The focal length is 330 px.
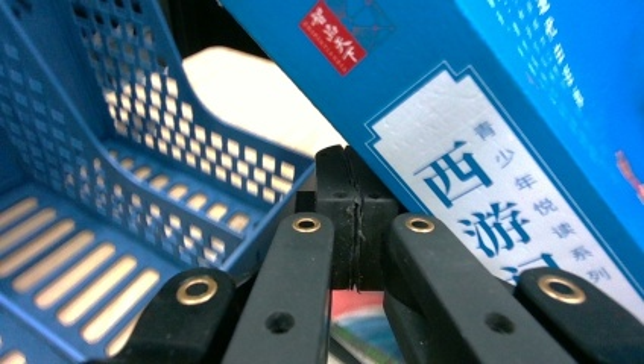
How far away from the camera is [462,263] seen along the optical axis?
65 mm

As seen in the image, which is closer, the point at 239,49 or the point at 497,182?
the point at 497,182

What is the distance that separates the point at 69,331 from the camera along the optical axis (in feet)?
0.714

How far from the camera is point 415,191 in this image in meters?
0.089

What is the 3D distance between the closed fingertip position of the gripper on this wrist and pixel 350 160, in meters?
0.011

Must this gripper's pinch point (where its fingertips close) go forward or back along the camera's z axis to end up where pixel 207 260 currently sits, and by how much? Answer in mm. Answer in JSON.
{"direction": "forward", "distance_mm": 121}

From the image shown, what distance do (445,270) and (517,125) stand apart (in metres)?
0.044

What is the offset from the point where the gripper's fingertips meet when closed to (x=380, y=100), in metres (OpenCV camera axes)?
(0.011, -0.017, -0.020)

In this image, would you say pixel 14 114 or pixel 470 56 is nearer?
pixel 470 56

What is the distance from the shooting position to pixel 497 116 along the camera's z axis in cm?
8.2

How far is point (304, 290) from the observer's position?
0.188 ft

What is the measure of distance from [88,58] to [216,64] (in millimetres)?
251

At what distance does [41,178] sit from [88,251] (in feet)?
0.288

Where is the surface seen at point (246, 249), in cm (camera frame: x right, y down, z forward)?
(-3.9, 3.5, 17.0)

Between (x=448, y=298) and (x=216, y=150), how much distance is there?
10.10 inches

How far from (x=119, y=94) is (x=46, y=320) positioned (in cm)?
19.3

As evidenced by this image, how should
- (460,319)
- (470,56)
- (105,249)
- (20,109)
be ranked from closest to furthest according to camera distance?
(460,319)
(470,56)
(20,109)
(105,249)

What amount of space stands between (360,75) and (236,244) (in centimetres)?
13.9

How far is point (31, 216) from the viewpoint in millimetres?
279

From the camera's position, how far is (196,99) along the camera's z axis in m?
0.255

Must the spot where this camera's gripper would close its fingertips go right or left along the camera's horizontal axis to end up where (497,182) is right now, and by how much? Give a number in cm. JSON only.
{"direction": "right", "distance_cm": 4.3}

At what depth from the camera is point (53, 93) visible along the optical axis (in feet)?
0.610

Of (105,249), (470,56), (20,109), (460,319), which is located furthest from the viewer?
(105,249)

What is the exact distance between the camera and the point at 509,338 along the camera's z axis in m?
0.047

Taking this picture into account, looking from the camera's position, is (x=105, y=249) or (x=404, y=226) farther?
(x=105, y=249)

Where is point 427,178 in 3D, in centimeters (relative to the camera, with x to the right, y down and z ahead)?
(3.1, -0.1, 9.5)

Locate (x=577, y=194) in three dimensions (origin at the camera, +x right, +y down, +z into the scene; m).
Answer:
(0.067, 0.003, 0.086)
